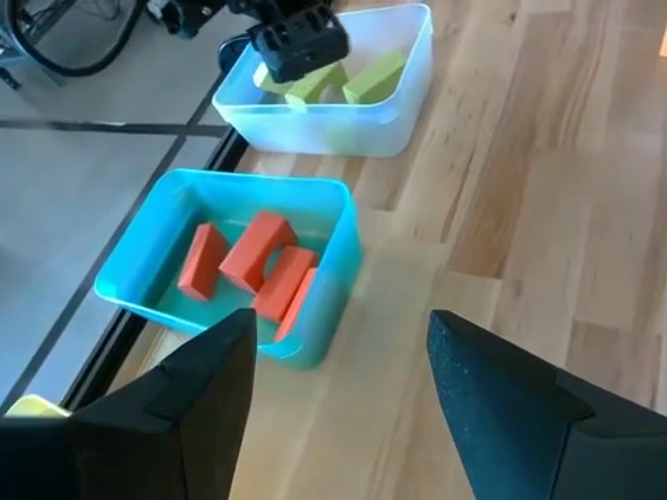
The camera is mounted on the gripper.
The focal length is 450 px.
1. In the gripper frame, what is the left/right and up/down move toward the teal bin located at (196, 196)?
11.4 cm left, 3.5 cm down
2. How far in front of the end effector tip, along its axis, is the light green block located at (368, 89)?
33.9 cm
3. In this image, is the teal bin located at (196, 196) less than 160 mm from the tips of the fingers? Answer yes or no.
no
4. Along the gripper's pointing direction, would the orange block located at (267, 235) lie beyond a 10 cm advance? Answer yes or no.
yes
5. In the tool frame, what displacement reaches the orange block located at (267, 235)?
4.3 cm left, 5.2 cm down, 24.2 cm forward
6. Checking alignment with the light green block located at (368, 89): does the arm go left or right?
right
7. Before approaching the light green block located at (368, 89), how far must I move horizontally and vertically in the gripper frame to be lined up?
4.3 cm right, 5.7 cm up
